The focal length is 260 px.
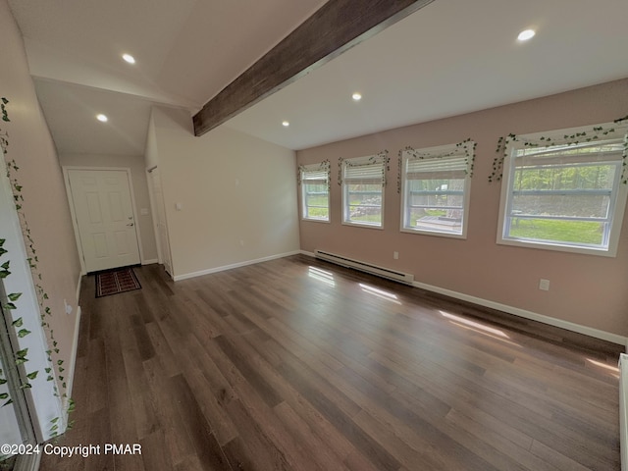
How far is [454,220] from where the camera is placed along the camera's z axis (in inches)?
137

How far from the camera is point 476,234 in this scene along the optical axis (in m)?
3.22

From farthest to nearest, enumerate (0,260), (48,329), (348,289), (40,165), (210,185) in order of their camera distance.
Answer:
(210,185) > (348,289) > (40,165) > (48,329) > (0,260)

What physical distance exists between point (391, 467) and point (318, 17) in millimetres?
2962

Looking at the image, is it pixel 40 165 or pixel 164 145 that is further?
pixel 164 145

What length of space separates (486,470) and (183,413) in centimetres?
187

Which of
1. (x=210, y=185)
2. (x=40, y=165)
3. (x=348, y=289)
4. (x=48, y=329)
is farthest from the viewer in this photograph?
(x=210, y=185)

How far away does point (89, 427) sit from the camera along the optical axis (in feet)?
5.54

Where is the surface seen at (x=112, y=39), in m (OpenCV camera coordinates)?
(-1.95, -1.89, 2.47)

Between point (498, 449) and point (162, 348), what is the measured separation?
276 centimetres

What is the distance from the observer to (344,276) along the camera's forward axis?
14.7ft

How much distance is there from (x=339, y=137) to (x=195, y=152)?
252 cm

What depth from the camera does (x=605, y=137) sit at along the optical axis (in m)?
2.33

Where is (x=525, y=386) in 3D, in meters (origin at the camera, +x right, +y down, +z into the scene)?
(1.62, 1.15, 1.96)

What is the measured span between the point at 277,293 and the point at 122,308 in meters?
2.06

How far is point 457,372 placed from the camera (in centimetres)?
211

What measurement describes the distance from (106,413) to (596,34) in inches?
170

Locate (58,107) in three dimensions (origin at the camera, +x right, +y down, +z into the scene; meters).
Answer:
(-3.51, -1.76, 3.52)

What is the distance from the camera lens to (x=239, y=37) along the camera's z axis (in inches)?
90.1

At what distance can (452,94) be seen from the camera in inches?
107

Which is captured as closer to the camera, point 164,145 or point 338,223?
point 164,145

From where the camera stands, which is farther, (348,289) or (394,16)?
(348,289)

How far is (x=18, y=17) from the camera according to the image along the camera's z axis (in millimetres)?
2215
